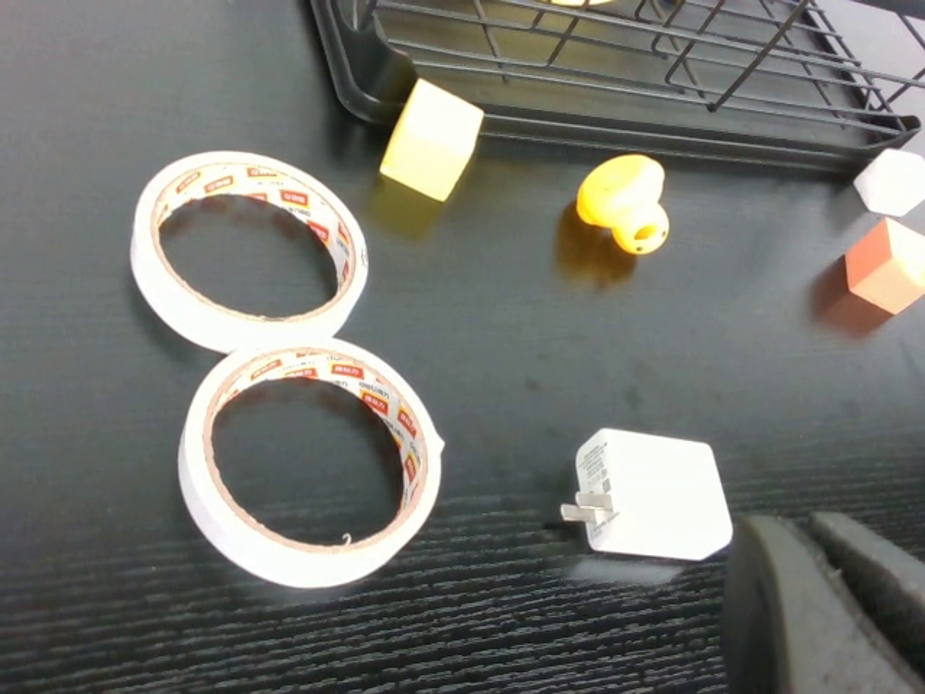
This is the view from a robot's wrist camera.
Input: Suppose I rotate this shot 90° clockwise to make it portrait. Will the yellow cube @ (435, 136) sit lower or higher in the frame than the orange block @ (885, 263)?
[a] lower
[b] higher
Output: b
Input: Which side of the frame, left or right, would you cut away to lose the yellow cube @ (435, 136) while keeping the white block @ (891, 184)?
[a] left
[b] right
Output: a
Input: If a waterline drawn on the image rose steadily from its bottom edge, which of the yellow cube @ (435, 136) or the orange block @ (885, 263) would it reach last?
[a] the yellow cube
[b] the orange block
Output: a
